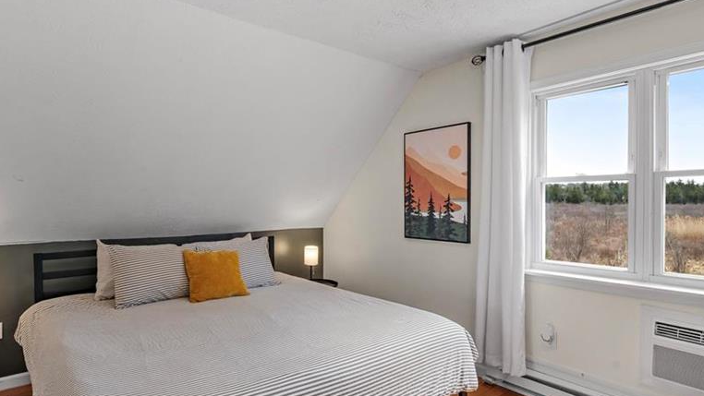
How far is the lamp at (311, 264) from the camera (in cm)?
379.2
